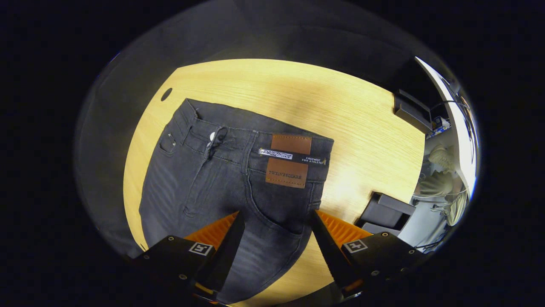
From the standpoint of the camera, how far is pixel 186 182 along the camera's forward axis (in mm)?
169

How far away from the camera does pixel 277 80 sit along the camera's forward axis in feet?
0.635

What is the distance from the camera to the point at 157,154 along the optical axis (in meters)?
0.209

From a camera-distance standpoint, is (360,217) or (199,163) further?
(199,163)

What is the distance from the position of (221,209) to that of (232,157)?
75mm

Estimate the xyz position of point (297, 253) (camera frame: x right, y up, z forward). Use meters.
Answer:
(0.031, -0.136, 0.128)

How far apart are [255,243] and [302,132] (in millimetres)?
167

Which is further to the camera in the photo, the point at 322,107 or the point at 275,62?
the point at 275,62

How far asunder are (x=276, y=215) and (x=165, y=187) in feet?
0.679

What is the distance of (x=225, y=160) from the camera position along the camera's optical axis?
15.9 centimetres

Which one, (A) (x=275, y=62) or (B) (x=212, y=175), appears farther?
(A) (x=275, y=62)

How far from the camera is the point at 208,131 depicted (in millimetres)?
171

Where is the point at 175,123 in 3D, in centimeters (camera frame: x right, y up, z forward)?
(-18.8, 7.4, 20.5)

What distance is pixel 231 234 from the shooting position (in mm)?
95

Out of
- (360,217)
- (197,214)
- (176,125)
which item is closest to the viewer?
(360,217)

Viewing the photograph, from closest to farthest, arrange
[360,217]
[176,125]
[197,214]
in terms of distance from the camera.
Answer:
[360,217]
[197,214]
[176,125]

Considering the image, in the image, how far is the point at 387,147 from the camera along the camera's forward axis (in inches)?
5.45

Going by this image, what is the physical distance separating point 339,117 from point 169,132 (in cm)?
29.7

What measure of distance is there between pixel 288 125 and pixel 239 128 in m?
0.062

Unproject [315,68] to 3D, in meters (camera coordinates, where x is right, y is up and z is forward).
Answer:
(0.076, 0.179, 0.186)

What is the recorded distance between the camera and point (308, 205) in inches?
5.37

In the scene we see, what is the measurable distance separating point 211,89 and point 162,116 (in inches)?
6.81

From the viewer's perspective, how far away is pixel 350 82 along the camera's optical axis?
167mm
